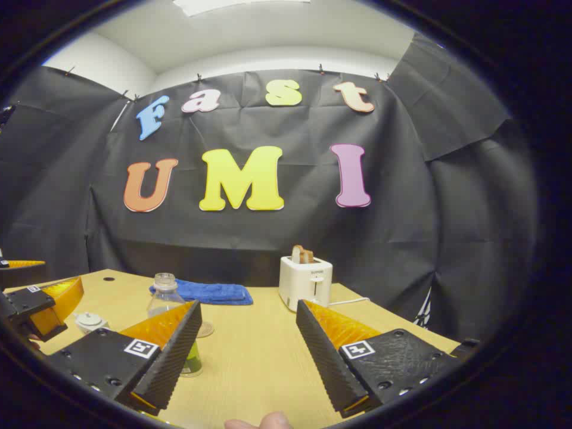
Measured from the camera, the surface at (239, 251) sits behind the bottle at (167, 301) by 21.3 inches.
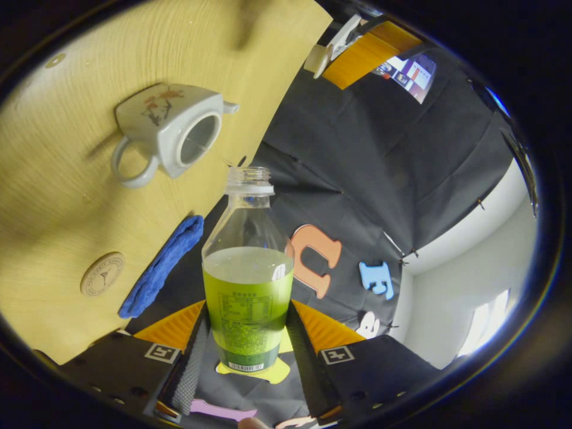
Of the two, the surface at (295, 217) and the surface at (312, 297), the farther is the surface at (295, 217).
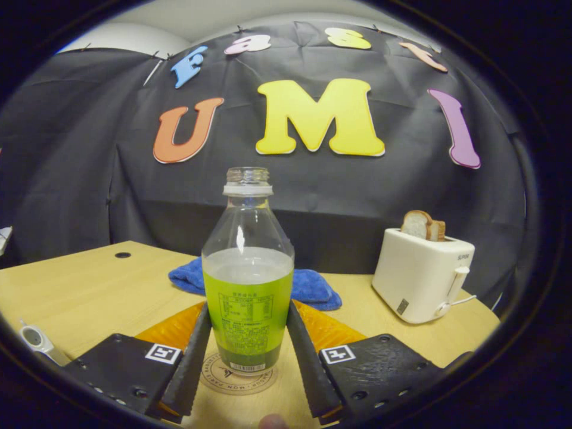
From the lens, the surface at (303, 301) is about 12.7 inches away.
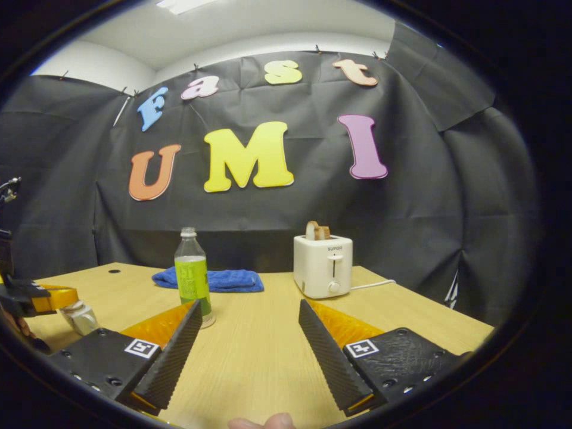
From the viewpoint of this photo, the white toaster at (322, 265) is 17.0 inches away.
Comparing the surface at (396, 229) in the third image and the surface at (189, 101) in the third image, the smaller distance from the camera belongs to the surface at (396, 229) in the third image.
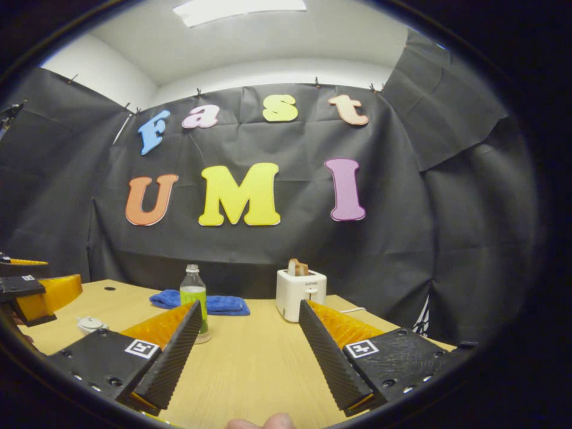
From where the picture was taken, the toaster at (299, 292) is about 19.8 inches away.
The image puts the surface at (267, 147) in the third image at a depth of 20.3 inches.
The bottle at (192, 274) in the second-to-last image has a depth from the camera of 11.8 inches.
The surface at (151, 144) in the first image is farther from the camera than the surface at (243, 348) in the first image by 20.2 inches.
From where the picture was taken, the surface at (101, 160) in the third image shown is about 23.0 inches away.
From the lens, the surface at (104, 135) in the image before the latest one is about 29.8 inches away.
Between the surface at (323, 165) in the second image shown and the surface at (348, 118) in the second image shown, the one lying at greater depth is the surface at (323, 165) in the second image shown.
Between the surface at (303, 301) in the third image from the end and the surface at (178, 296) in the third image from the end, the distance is 9.6 inches.
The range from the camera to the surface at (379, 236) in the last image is 29.9 inches.
